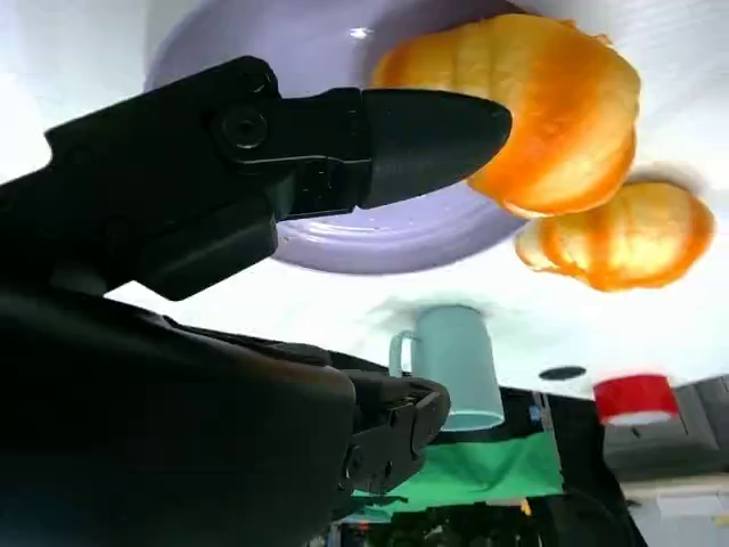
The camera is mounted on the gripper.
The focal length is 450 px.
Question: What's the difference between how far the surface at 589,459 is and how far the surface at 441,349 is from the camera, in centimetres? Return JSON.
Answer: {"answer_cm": 77.1}

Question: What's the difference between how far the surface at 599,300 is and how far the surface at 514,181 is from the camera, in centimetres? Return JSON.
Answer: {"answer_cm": 22.8}

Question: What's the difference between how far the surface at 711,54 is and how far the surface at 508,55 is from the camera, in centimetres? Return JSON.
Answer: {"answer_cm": 4.7}

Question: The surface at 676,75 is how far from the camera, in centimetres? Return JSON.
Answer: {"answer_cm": 20.1}

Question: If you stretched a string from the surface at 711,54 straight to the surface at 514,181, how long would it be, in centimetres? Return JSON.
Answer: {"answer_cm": 12.0}

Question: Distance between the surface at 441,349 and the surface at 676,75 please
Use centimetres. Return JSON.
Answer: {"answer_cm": 24.8}

